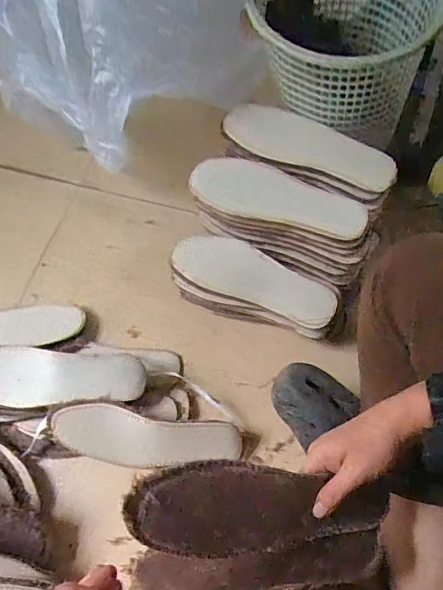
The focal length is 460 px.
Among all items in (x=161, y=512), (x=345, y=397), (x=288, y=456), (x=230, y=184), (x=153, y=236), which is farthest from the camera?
(x=153, y=236)

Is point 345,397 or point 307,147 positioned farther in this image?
point 307,147

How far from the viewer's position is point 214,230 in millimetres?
748

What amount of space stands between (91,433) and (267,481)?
32.7cm

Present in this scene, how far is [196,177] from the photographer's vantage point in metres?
0.683

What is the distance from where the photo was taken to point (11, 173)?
0.926 m

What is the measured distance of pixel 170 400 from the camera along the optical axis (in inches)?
25.77

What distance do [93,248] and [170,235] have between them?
12.6 cm

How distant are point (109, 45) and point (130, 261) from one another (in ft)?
0.917

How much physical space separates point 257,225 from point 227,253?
0.056 meters

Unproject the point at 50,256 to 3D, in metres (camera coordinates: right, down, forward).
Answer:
(-0.258, -0.033, 0.836)

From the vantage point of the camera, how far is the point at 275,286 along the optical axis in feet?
2.191

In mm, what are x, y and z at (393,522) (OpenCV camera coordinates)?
(185, 247, 428)

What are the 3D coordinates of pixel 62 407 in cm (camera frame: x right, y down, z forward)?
(-20.0, 16.0, 62.2)

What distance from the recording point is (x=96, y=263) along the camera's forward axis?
0.822 m

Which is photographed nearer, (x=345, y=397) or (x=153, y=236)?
(x=345, y=397)

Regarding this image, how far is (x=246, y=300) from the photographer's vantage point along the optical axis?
674mm

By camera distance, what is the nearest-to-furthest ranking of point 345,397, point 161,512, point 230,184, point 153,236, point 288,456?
1. point 161,512
2. point 345,397
3. point 288,456
4. point 230,184
5. point 153,236

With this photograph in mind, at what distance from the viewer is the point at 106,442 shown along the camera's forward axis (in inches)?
24.20

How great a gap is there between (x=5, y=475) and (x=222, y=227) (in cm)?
45.0

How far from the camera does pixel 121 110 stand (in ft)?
2.240

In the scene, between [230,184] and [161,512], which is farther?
[230,184]

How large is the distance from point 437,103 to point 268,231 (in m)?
0.352
